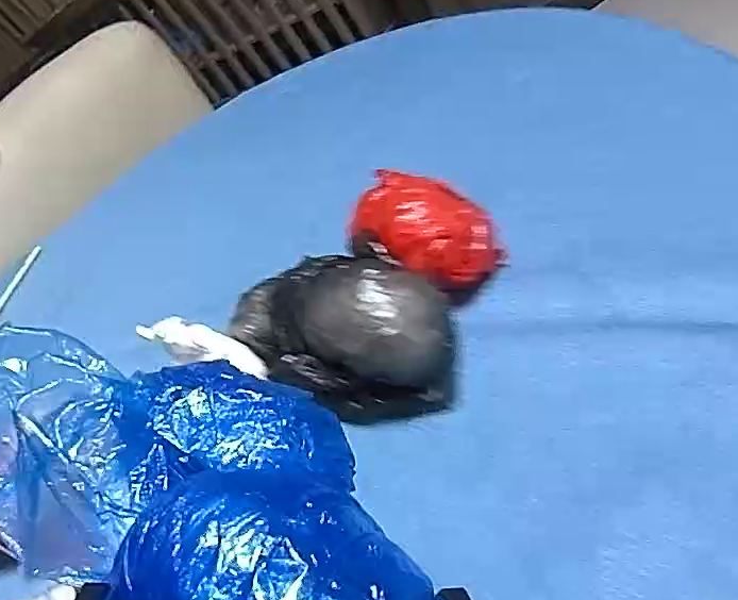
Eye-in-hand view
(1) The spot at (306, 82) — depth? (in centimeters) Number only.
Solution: 67.1
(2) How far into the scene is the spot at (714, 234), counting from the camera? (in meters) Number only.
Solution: 0.252
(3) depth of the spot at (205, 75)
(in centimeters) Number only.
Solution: 236.1
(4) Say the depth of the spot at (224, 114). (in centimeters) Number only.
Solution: 73.7
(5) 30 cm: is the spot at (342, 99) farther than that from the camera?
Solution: yes
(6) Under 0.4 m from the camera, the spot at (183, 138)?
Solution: no
